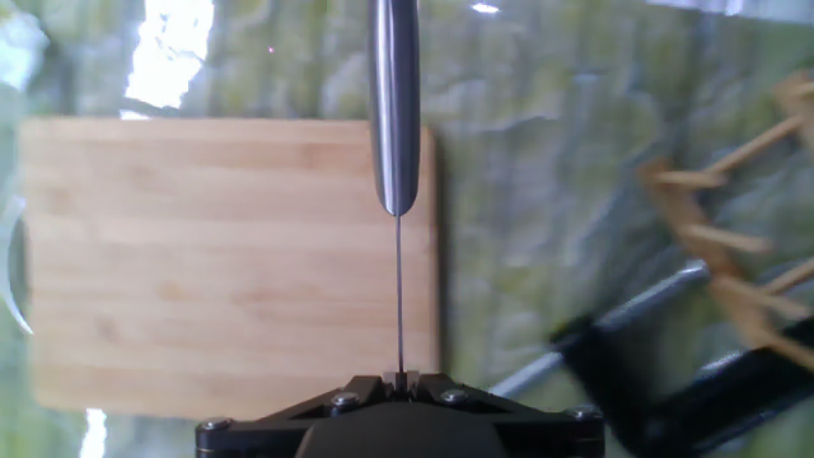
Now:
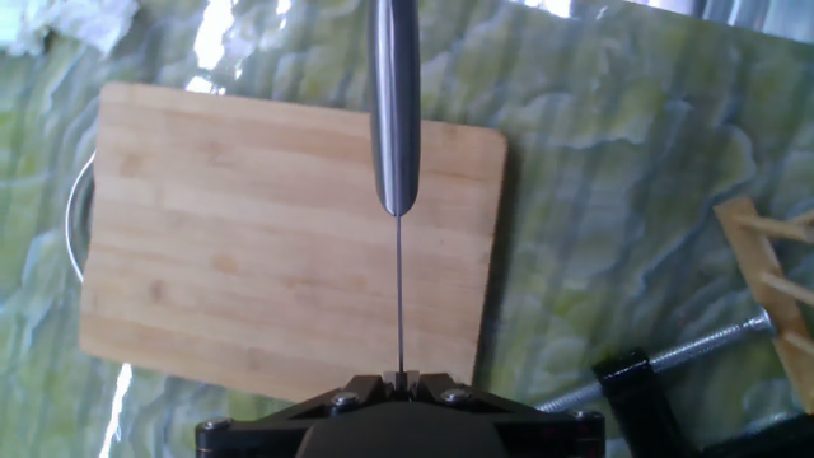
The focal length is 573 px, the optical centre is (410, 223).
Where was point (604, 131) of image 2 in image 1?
[521, 111]
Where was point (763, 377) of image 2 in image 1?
[707, 322]
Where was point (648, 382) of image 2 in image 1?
[602, 343]
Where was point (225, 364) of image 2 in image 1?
[186, 394]
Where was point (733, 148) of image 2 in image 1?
[642, 110]
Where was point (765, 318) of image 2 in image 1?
[700, 266]
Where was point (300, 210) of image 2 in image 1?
[241, 227]
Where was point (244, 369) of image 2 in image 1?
[206, 396]
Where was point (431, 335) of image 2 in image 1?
[387, 331]
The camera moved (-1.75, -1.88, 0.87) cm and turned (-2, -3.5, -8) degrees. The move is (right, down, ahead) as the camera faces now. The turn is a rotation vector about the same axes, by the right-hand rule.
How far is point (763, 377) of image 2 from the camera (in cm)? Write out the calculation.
In image 1: (707, 322)
Lens distortion: small
Without the rotation = (707, 322) rotated by (2, 3.5, 8) degrees = (735, 348)
Disparity in y = 348 - 377 = -29 px
Pixels from centre = 348 - 223 = 125 px
Depth = (focal length * move down - pixels from centre * move ahead) / disparity = (573 * (-1.88) - 125 * 0.87) / (-29) = (-1077.24 - 108.75) / (-29) = -1185.99 / (-29) = 40.9 cm
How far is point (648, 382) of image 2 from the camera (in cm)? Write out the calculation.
In image 1: (602, 343)
Lens distortion: small
Without the rotation = (602, 343) rotated by (2, 3.5, 8) degrees = (622, 353)
Disparity in y = 353 - 382 = -29 px
Pixels from centre = 353 - 223 = 130 px
Depth = (focal length * move down - pixels from centre * move ahead) / disparity = (573 * (-1.88) - 130 * 0.87) / (-29) = (-1077.24 - 113.1) / (-29) = -1190.34 / (-29) = 41.0 cm
